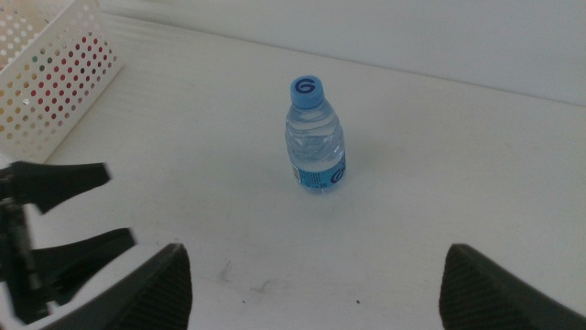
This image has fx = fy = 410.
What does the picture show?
A small clear bottle with a blue cap and label stands on a white surface, with part of a white perforated object at the upper left and dark gripper parts at the edges.

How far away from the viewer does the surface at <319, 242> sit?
48.5 centimeters

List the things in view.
Bottle, white perforated object, white surface, dark gripper parts

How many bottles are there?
There is one bottle.

